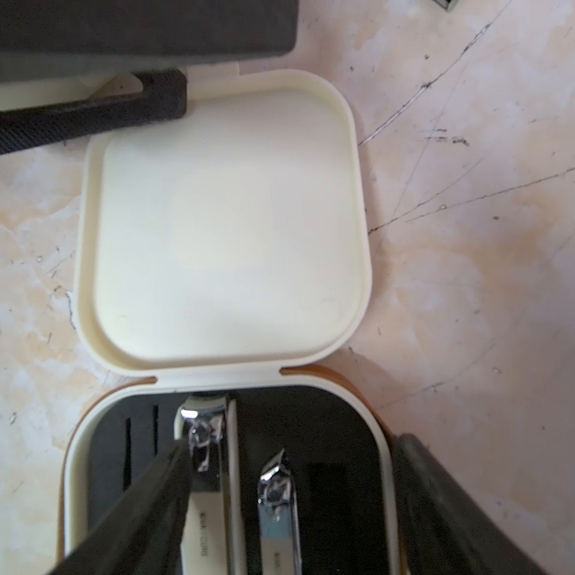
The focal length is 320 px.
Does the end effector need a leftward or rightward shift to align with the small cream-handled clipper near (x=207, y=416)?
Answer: left
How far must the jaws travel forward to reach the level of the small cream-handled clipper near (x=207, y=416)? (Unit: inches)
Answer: 0.8
